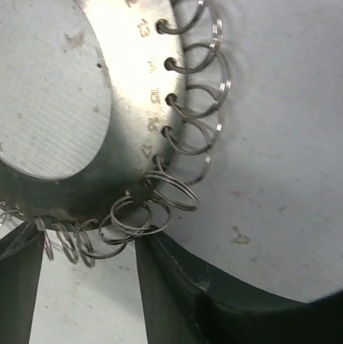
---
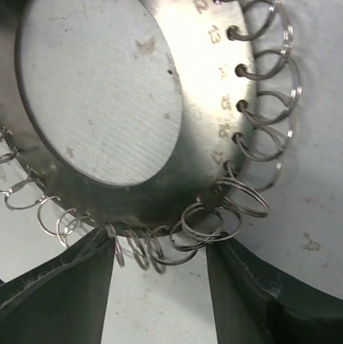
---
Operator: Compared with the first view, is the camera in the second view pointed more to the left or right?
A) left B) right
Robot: A)
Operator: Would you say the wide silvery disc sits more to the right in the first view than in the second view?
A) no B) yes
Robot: A)
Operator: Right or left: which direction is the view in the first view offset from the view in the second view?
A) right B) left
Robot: A)
